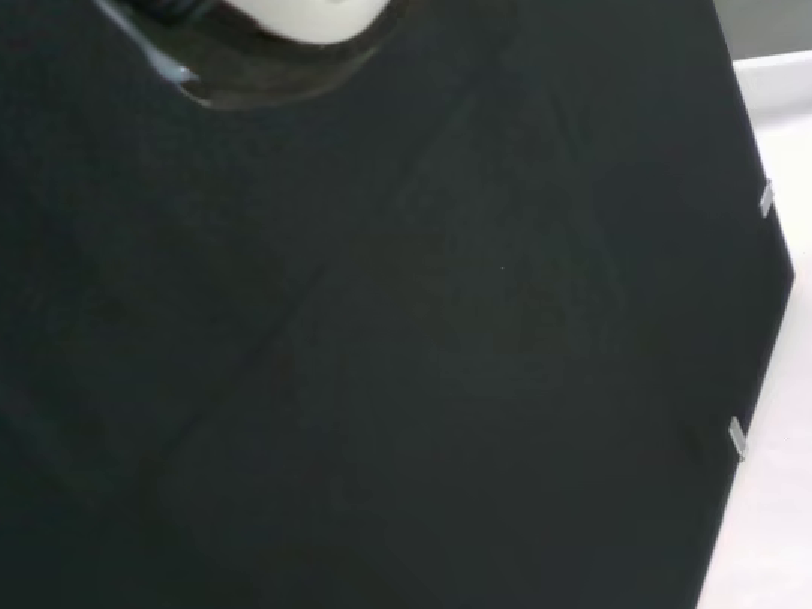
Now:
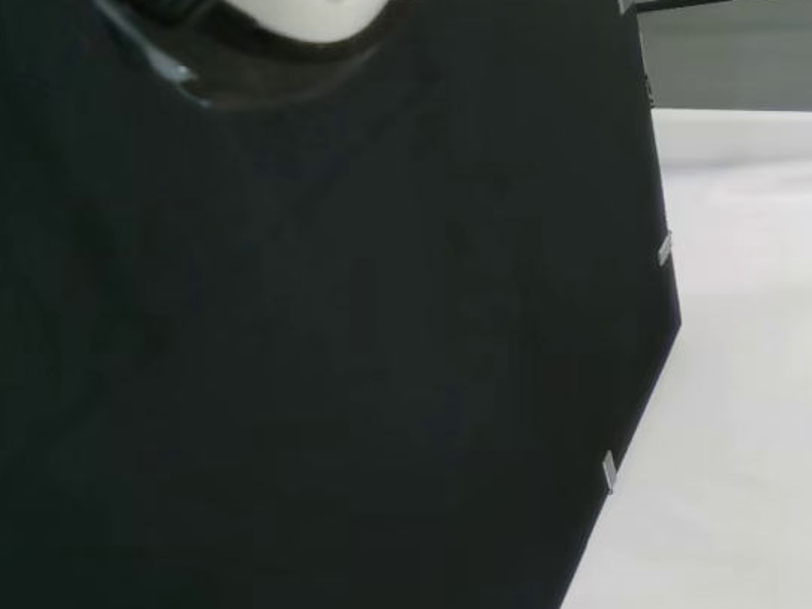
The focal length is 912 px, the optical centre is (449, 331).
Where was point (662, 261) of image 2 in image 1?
[765, 213]
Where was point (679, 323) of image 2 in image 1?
[792, 275]
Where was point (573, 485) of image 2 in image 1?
[699, 456]
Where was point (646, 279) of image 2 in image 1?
[750, 236]
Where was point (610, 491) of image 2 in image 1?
[741, 458]
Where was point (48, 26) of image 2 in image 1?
[107, 59]
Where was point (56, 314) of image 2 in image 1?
[153, 338]
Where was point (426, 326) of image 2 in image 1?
[522, 309]
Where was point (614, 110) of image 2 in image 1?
[692, 63]
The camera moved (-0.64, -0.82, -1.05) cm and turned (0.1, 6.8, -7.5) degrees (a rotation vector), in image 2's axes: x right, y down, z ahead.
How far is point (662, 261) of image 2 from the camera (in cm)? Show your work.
Same point in image 1: (765, 213)
Lens distortion: small
With the camera's turn undone = (765, 213) rotated by (-0.1, -6.8, 7.5) degrees = (660, 252)
Disparity in y = 252 − 261 = -9 px, too small to triangulate
Depth by eye ≈ 102.4 cm
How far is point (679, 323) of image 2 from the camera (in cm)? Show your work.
Same point in image 1: (792, 275)
Lens distortion: small
With the camera's turn undone = (792, 275) rotated by (-0.1, -6.8, 7.5) degrees = (678, 315)
Disparity in y = 315 − 323 = -8 px, too small to triangulate
Depth by eye ≈ 108.6 cm
